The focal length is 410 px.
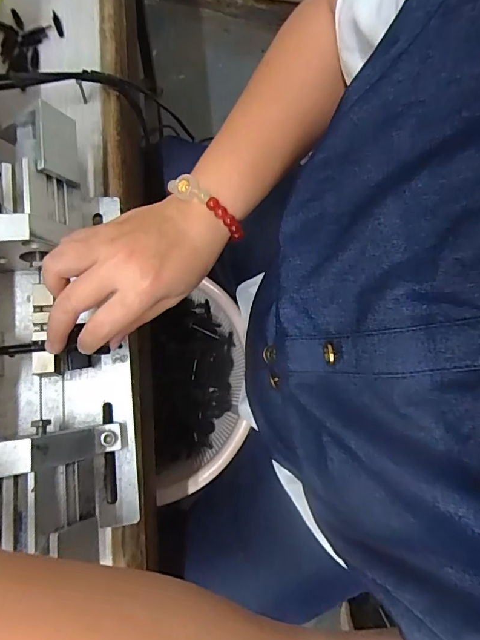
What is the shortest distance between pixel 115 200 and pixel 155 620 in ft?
1.03

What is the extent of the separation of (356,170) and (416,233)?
0.176 feet

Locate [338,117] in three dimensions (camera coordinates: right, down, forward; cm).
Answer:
(5.4, -11.3, 22.2)

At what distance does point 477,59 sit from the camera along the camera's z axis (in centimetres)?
18.1

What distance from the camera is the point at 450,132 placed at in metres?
0.19

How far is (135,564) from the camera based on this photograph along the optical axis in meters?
0.34

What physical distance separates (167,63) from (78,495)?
1273 millimetres

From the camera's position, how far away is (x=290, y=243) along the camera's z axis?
0.872 feet

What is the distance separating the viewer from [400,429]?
0.21 meters

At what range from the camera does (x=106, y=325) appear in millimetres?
266

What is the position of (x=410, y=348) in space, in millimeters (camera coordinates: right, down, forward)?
(85, 14, 209)

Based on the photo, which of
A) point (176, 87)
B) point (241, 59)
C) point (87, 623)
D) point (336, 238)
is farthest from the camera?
point (241, 59)

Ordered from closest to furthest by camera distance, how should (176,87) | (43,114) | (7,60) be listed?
(43,114) < (7,60) < (176,87)

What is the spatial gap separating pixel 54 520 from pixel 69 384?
0.333ft

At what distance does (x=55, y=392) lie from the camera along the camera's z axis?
32.4cm

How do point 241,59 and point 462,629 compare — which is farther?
point 241,59

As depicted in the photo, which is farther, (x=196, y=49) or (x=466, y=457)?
(x=196, y=49)

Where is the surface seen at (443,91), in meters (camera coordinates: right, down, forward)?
(0.098, -0.111, 0.194)

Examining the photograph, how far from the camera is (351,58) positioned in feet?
0.92

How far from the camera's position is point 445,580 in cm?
19.8

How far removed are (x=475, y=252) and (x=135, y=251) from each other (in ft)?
0.63

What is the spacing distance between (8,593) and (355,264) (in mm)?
222
